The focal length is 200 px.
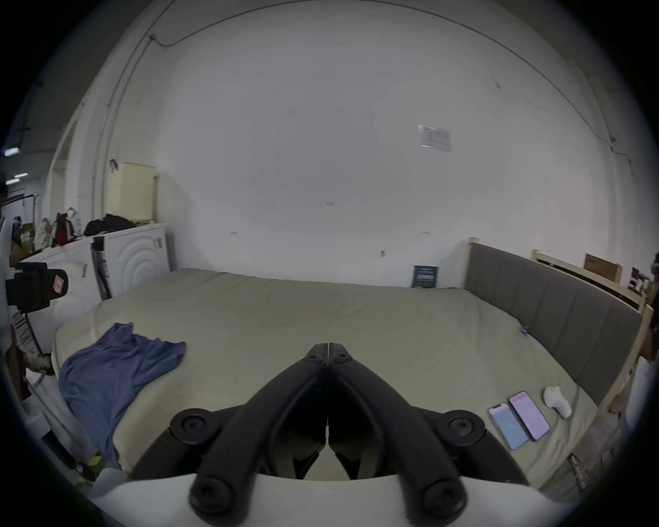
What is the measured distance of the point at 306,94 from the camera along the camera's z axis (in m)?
0.972

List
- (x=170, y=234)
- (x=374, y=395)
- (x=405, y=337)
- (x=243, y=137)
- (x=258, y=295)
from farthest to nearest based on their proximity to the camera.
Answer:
(x=170, y=234) > (x=243, y=137) > (x=258, y=295) > (x=405, y=337) > (x=374, y=395)

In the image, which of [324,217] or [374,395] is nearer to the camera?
[374,395]

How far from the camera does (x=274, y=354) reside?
1.679 feet

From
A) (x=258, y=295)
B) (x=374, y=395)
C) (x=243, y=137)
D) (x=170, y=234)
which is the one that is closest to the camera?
(x=374, y=395)

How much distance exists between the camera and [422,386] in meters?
0.398

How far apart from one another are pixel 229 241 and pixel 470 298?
1.566 meters

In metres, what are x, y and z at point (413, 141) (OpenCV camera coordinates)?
(0.531, -0.780, 1.009)

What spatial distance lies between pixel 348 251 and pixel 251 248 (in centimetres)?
64.8

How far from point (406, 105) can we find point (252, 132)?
41.16 inches

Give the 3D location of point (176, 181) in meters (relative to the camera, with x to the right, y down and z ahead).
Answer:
(-1.231, -0.663, 1.157)

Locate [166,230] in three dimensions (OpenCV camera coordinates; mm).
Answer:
(-1388, -283, 1259)

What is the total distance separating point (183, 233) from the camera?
1.256 metres

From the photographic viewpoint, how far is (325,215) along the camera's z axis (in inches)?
45.84

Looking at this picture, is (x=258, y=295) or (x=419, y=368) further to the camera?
(x=258, y=295)

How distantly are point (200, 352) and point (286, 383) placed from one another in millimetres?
574

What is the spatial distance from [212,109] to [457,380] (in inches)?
80.88

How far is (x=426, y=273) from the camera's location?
1200 millimetres

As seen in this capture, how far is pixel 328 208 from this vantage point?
1.153 m

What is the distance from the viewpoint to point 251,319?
68.2cm

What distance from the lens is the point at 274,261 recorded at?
4.112 ft

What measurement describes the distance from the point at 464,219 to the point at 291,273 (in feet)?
4.044

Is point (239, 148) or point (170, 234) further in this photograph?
point (170, 234)
